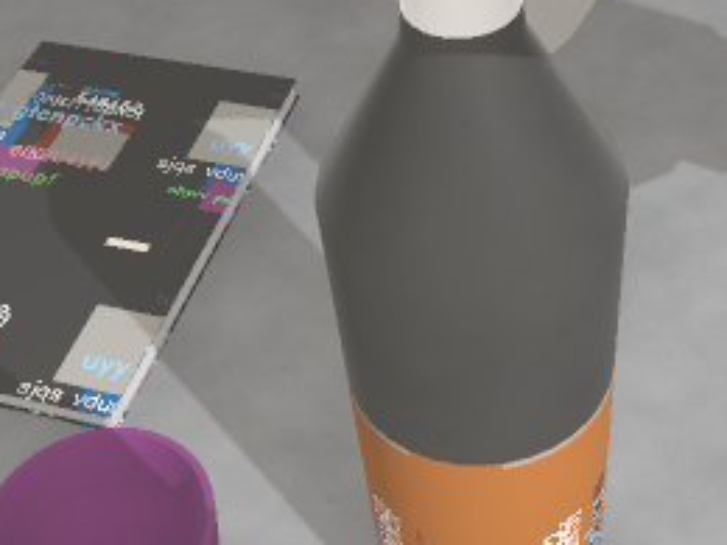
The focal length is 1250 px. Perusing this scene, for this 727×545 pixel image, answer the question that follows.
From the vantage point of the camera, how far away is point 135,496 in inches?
19.59

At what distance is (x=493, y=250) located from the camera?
1.038 ft

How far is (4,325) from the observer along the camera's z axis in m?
0.63

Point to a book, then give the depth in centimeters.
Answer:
(62, 236), 66.4 centimeters

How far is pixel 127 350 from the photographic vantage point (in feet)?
2.00
